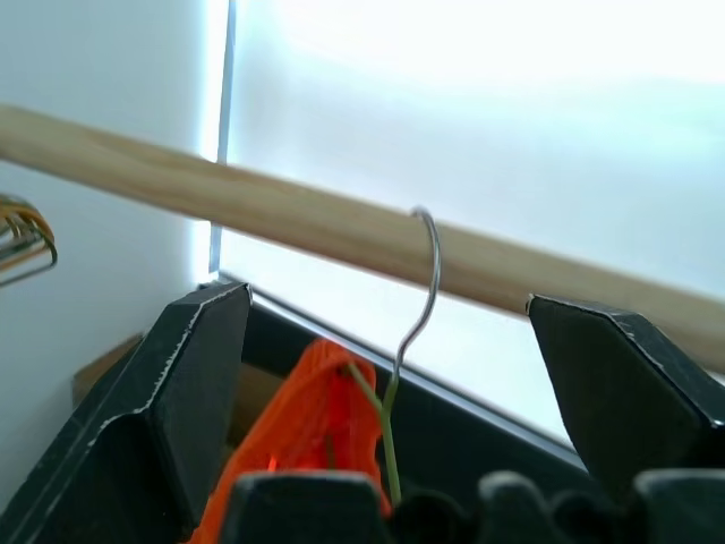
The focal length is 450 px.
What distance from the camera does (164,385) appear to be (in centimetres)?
6.2

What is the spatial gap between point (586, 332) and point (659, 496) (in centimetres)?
3.5

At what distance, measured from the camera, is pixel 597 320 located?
80mm

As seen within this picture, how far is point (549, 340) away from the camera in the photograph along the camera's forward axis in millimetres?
97

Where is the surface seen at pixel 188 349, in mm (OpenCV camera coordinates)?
(-26, 12, 69)

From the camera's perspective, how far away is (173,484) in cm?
6.5

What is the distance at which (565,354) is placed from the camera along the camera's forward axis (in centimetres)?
9.0

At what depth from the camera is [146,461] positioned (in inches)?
2.41

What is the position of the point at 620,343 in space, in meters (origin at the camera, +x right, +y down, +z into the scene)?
(0.044, 0.012, 0.074)

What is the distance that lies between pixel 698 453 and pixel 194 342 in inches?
2.95

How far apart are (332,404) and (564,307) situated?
0.744 feet

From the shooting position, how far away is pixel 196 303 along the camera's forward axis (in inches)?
3.17

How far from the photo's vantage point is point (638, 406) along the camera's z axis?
0.07 meters

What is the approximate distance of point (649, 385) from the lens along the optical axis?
0.222ft

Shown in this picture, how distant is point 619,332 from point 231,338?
7.2 cm

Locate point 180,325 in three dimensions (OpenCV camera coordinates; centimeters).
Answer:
(-2.9, 0.9, 7.3)
